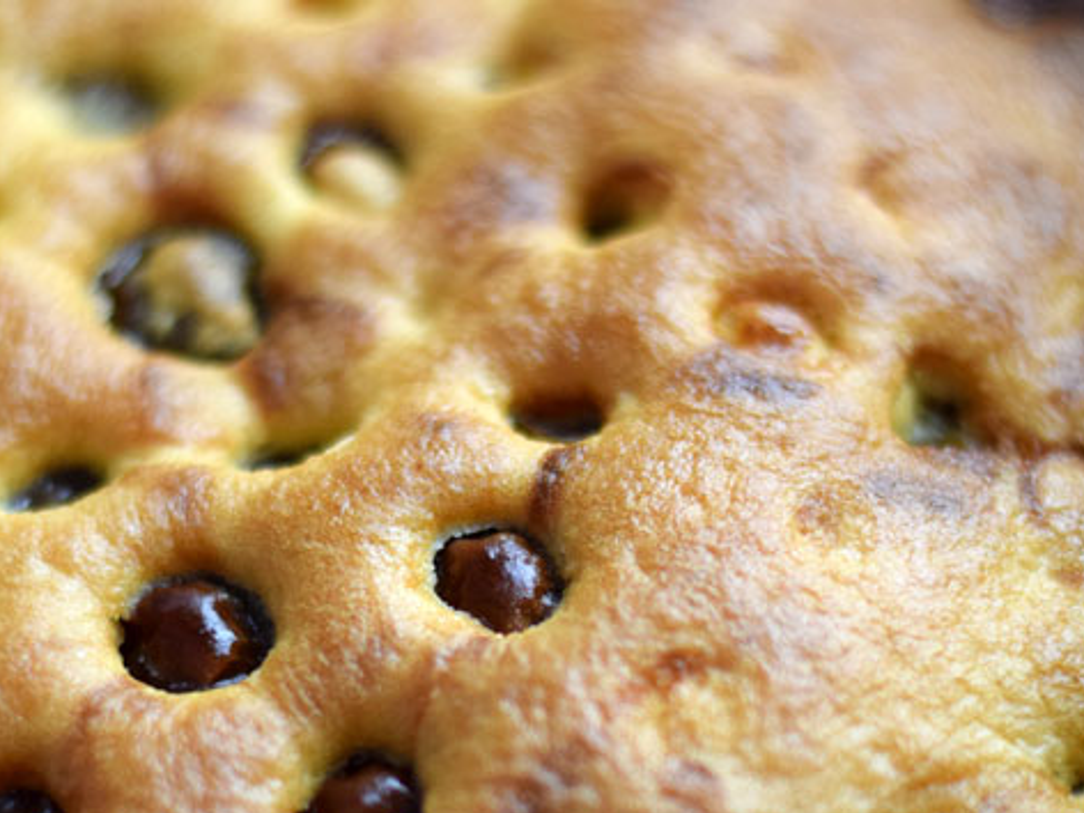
Prompt: What's the distance to the dark cherry at (187, 292) from the camera position?
Response: About 323 mm

Prompt: Depth reading at the spot at pixel (591, 614)?
Response: About 291 mm

Prompt: What's the 3D distance the dark cherry at (187, 292) to the spot at pixel (591, 614)?
Response: About 64 mm

Prompt: Tell me how far into the scene the spot at pixel (308, 136) sits, measured from the camera.
Response: About 337 mm

Prompt: What's the range from the camera to the spot at pixel (1020, 403)?
Response: About 313 mm

Prompt: The spot at pixel (1020, 403) and the spot at pixel (219, 674): distance?
Response: About 88 mm

Prompt: please estimate depth for the spot at pixel (219, 674)
Response: About 295 mm

